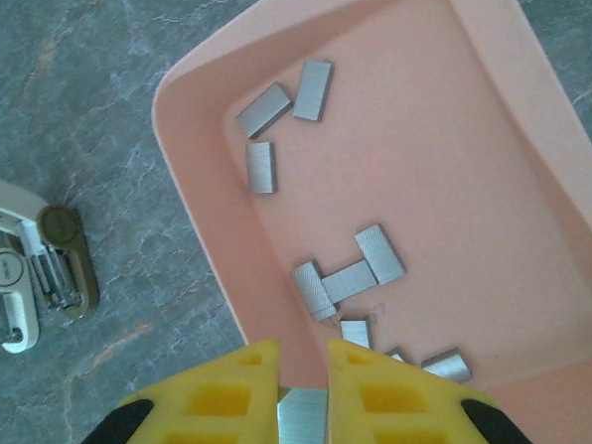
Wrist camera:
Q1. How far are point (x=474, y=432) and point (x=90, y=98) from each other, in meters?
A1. It's about 0.24 meters.

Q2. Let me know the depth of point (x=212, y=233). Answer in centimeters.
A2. 16 centimeters, roughly.

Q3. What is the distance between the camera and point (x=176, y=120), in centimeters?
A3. 16 centimeters, roughly.

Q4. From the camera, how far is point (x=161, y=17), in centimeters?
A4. 20 centimeters.

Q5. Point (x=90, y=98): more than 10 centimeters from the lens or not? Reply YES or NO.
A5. YES

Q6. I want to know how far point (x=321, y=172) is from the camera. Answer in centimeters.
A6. About 18 centimeters from the camera.

